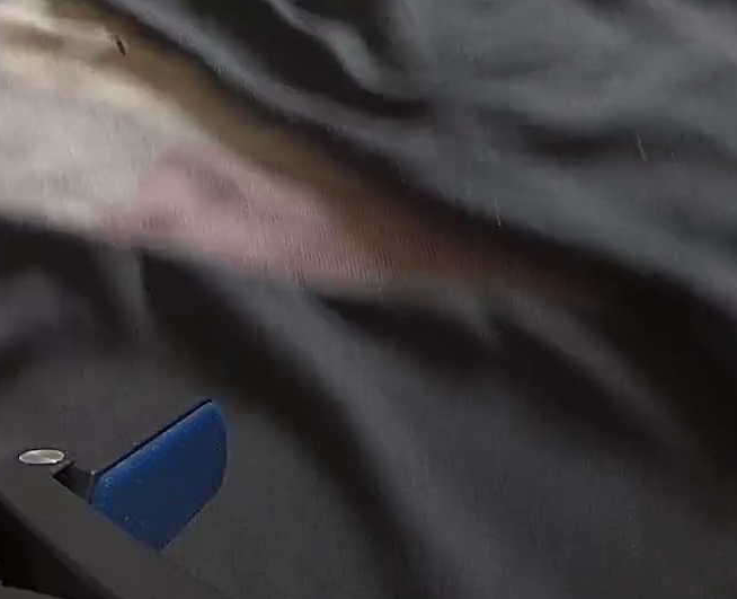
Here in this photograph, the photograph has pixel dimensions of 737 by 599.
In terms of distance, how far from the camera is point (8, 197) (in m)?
0.298

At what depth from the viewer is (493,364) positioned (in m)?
0.217

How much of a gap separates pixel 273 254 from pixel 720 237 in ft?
0.447

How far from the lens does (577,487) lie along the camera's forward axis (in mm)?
193

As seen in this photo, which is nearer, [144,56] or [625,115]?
[625,115]

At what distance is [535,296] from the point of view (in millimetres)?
226

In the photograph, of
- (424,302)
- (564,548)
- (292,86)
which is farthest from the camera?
(292,86)

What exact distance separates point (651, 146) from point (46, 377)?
0.674ft

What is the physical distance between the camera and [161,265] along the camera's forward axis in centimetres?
25.4

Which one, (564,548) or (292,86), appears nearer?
(564,548)

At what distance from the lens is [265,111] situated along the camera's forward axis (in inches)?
11.92

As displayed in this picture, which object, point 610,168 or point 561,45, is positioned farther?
point 561,45

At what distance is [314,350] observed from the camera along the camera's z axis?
0.224m

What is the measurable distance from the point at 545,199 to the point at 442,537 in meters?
0.111

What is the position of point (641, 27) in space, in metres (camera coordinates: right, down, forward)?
(0.107, -0.108, 0.308)

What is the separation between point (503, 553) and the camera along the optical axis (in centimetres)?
18.6

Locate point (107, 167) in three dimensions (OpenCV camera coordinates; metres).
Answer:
(-0.099, -0.047, 0.302)

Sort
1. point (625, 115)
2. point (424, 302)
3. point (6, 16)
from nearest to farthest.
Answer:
point (424, 302) < point (625, 115) < point (6, 16)

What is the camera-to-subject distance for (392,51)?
31.4 cm

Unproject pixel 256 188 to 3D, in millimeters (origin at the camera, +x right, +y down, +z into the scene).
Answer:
(-38, -37, 281)

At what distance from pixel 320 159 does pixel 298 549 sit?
0.456 ft

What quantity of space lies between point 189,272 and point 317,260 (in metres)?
0.039

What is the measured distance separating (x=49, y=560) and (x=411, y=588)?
12.2 cm
